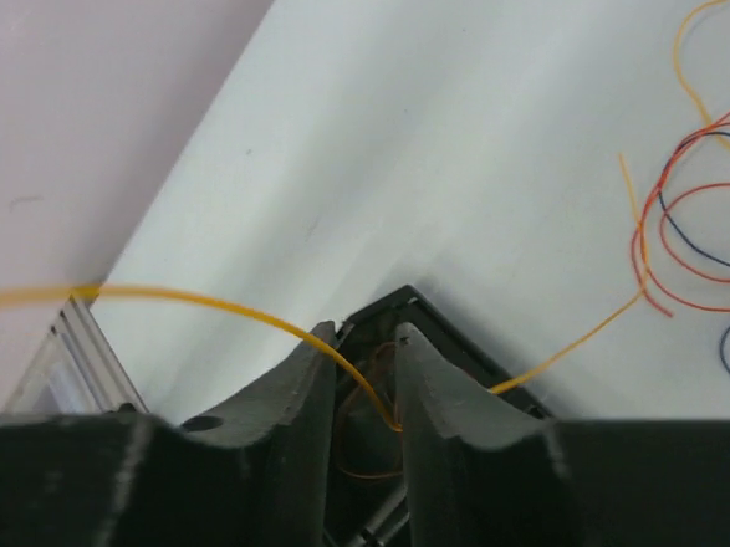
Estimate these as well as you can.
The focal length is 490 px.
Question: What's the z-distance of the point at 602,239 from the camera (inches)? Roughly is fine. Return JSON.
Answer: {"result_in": 15}

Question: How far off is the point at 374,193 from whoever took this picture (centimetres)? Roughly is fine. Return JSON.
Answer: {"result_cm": 48}

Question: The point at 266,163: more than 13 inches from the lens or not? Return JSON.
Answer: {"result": true}

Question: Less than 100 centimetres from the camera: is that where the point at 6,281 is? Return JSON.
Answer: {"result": true}

